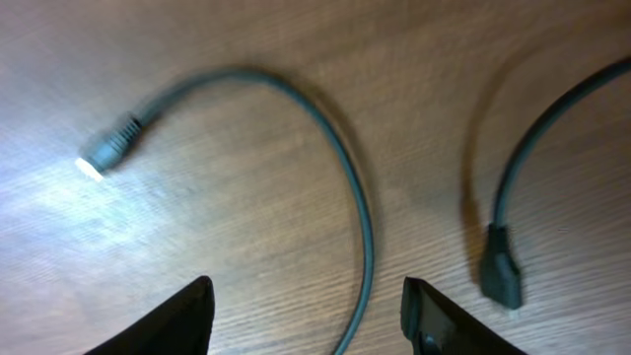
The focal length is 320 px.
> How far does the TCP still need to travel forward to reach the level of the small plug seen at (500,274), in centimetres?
5.8 centimetres ahead.
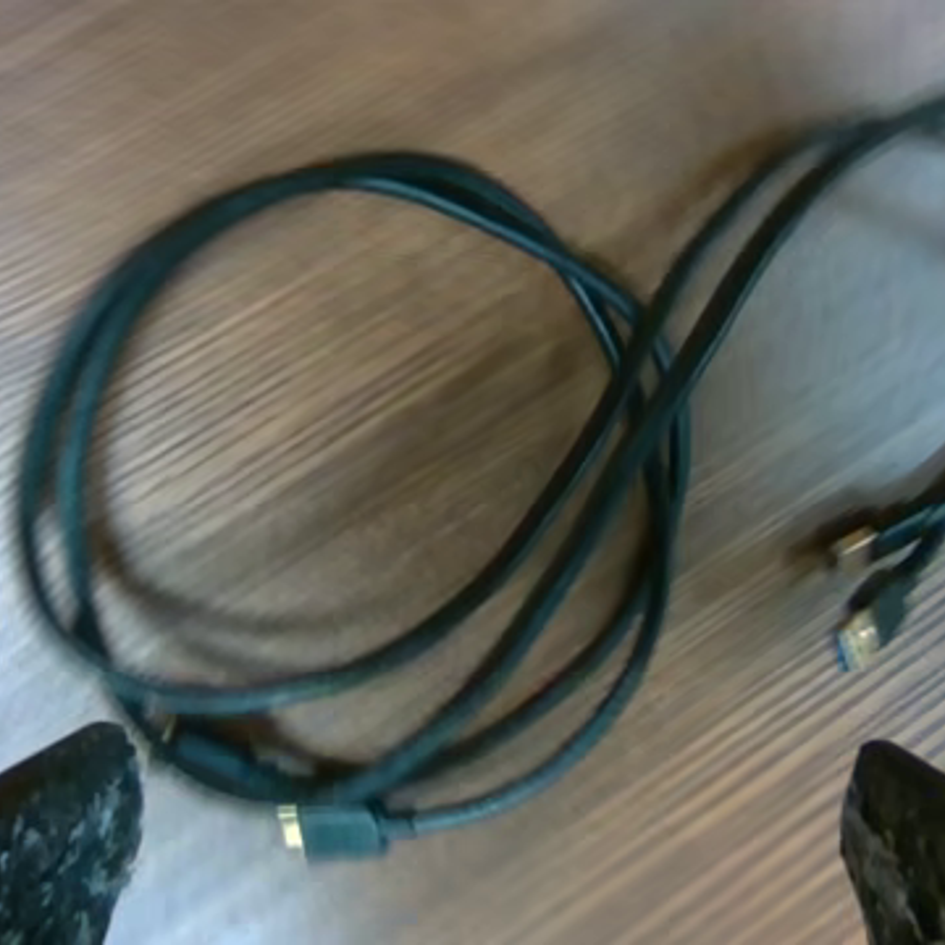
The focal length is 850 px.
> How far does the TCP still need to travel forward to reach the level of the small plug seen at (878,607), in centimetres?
11.3 centimetres ahead.
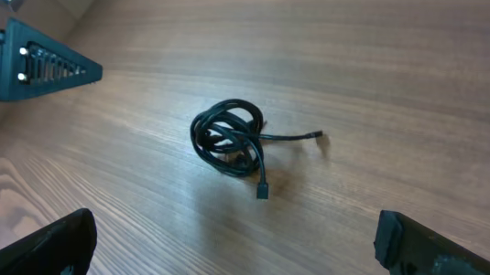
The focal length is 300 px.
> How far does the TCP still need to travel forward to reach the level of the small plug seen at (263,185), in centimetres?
23.7 centimetres ahead.
